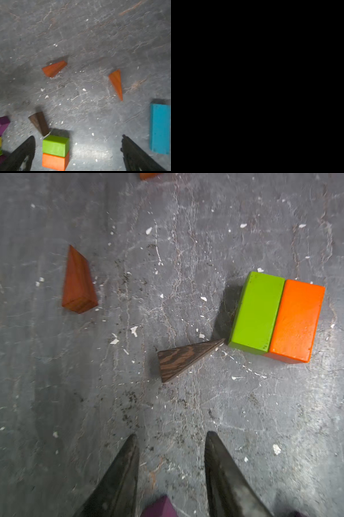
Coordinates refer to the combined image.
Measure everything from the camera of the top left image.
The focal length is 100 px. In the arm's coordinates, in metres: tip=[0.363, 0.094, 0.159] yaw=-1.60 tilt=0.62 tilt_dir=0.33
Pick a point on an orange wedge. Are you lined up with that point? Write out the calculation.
Orange wedge: pixel (116, 82)
Going straight down, the gripper lands at: (95, 114)
Error right in the picture ≈ 0.048 m
Error up in the picture ≈ 0.067 m
Picture right, in the arm's axes = (cos(yaw), sin(yaw)) = (cos(-1.60), sin(-1.60)) = (-0.029, -1.000)
Picture up, in the arm's axes = (-sin(yaw), cos(yaw)) = (1.000, -0.029)
Move = error right × picture right + error up × picture up = 0.048 × (-0.029, -1.000) + 0.067 × (1.000, -0.029) = (0.066, -0.050) m
Goal = tip + move = (0.363, 0.094) + (0.066, -0.050) = (0.429, 0.044) m
Distance to move = √(0.066² + (-0.050)²) = 0.083 m
Lined up (within 0.02 m)? 0.083 ≥ 0.02, so no
